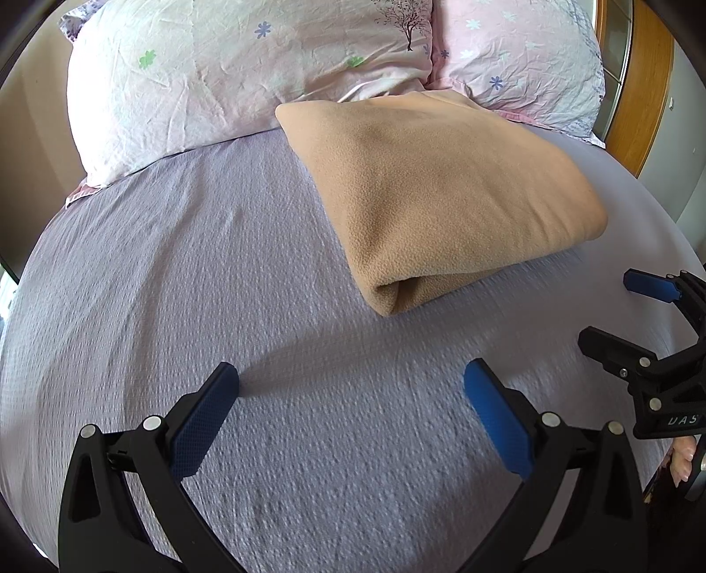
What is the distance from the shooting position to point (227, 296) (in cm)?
13.7

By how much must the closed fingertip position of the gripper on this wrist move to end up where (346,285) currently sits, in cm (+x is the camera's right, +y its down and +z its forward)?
(-0.3, -3.5, 1.0)

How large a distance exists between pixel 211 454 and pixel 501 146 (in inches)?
10.10

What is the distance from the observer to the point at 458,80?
0.298 meters

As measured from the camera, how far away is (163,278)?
0.480 ft

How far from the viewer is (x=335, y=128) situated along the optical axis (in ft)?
0.495

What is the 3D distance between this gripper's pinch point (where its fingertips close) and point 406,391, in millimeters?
33

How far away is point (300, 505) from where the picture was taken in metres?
0.079

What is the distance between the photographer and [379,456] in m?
0.092

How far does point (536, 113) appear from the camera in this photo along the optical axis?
332mm

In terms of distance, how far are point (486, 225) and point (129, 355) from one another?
0.211 m

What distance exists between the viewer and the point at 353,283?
0.465ft

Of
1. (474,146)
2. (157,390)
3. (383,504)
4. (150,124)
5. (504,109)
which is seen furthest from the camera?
(504,109)

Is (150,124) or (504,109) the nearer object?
(150,124)

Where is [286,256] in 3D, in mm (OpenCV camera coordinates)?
(-38, -18, 153)

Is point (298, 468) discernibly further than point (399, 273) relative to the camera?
No

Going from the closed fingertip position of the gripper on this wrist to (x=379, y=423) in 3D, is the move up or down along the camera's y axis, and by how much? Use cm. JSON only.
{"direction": "down", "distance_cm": 2.1}

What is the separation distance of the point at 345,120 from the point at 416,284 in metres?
0.122

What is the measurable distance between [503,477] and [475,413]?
0.035 meters

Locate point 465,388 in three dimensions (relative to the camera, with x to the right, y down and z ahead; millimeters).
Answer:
(49, 44, 105)

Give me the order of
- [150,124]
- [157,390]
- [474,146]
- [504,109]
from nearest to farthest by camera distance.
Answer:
1. [157,390]
2. [474,146]
3. [150,124]
4. [504,109]

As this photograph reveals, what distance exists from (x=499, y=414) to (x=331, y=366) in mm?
72

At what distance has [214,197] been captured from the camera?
0.195 metres

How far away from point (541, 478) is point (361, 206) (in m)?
0.127

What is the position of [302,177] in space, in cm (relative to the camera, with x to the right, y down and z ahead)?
(-4.2, -8.9, 20.6)

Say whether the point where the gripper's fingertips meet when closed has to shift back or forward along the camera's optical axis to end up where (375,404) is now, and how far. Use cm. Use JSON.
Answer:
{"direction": "back", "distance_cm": 2.5}
